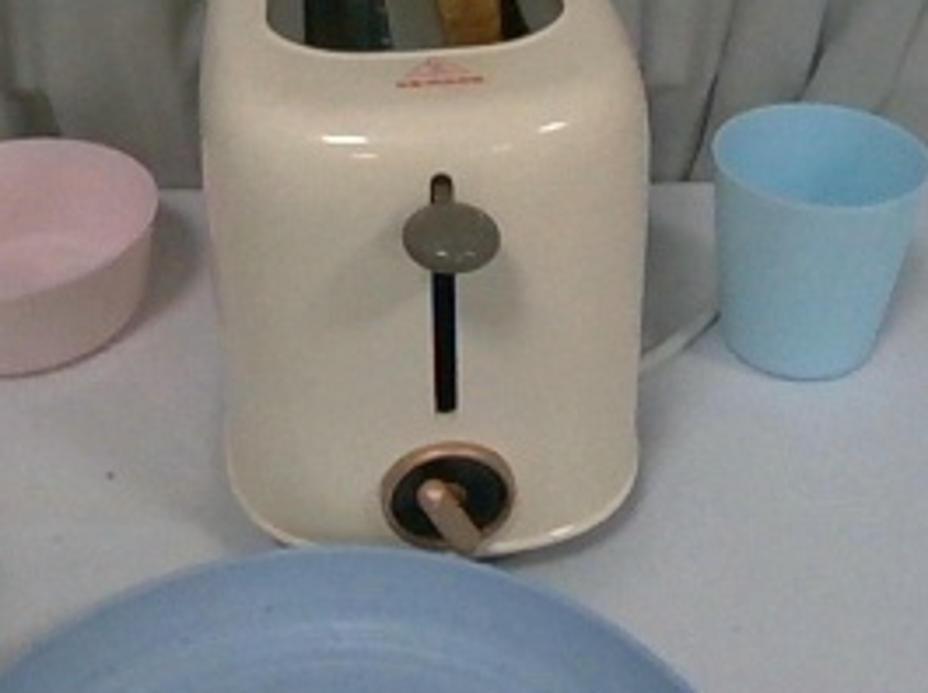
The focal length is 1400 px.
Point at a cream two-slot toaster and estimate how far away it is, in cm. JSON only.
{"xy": [428, 208], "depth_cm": 36.0}
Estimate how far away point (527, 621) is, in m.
0.400
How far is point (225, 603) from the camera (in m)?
0.411
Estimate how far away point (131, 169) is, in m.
0.591
